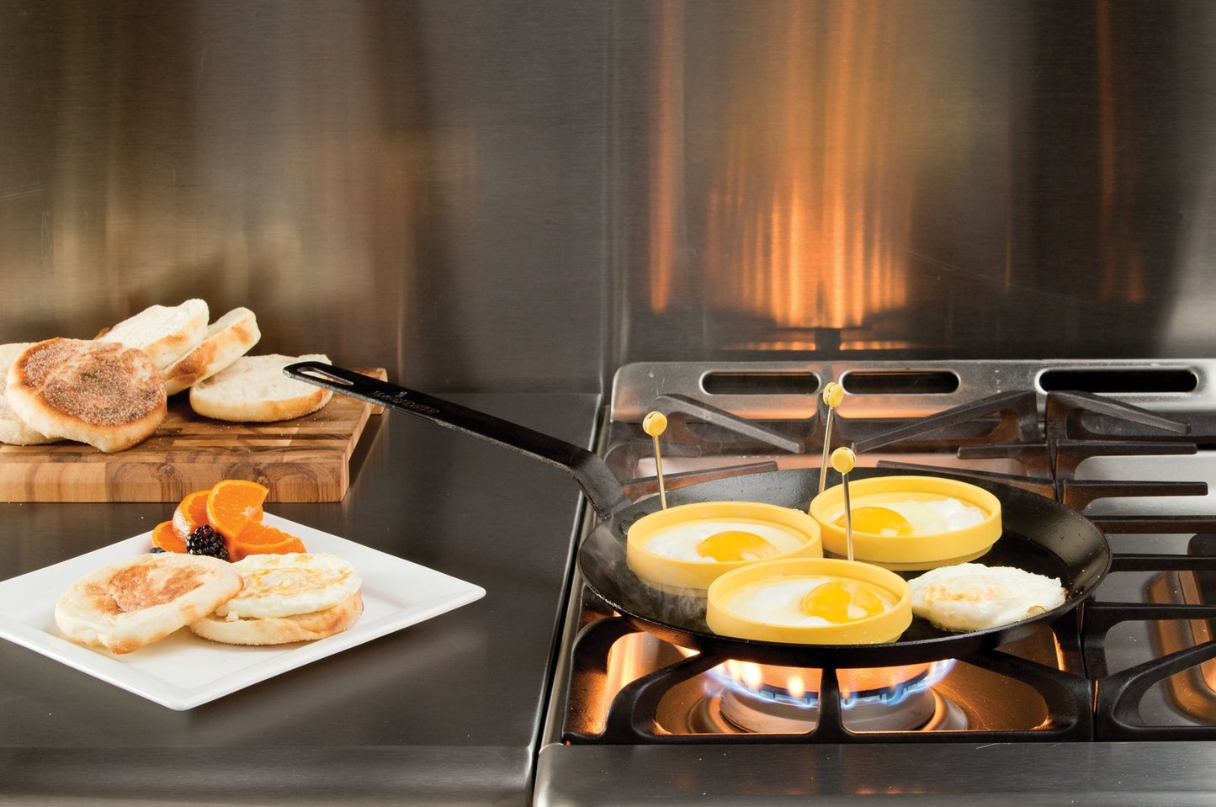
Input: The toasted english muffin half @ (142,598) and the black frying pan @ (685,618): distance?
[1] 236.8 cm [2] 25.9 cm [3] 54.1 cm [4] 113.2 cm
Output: [2] 25.9 cm
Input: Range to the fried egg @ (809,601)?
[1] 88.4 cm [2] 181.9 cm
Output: [1] 88.4 cm
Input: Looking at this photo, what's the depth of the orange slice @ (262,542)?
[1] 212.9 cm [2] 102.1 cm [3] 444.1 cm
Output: [2] 102.1 cm
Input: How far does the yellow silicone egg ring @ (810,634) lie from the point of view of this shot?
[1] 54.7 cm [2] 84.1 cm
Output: [2] 84.1 cm
